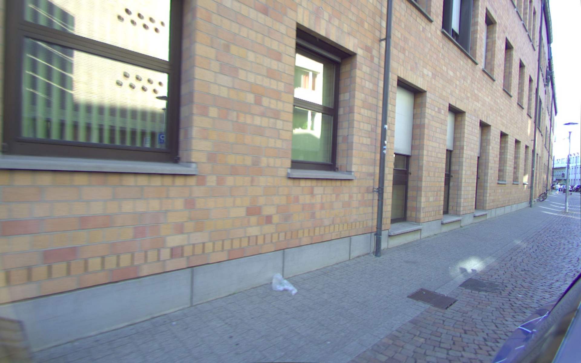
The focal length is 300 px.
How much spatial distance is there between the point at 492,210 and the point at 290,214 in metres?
11.0

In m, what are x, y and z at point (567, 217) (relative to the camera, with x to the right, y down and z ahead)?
(12.34, 1.67, 13.19)

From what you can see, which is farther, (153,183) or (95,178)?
(153,183)

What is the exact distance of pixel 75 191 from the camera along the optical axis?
2.56 metres

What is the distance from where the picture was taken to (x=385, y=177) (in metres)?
6.11

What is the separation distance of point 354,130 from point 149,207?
3661 millimetres

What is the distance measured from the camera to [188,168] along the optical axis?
318 cm

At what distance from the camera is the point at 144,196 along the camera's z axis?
9.72 ft

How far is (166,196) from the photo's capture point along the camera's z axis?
3.12 meters

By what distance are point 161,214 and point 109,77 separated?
151 centimetres

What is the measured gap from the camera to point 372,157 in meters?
5.73

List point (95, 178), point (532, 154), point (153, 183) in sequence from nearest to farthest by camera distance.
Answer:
point (95, 178), point (153, 183), point (532, 154)

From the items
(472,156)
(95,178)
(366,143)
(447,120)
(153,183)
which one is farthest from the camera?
(472,156)

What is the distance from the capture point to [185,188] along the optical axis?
10.6 ft

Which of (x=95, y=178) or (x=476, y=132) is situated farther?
(x=476, y=132)

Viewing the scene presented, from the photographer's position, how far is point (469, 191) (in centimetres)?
976

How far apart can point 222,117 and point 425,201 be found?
5953 mm

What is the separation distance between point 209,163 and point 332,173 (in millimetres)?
2162

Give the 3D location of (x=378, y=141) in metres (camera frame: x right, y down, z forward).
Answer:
(1.79, -0.69, 5.87)

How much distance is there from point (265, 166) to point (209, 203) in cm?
92

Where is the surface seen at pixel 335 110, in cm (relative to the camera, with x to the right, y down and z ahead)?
(89, -118, 547)

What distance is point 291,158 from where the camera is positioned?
4.26 m

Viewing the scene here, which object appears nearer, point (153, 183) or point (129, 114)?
point (153, 183)
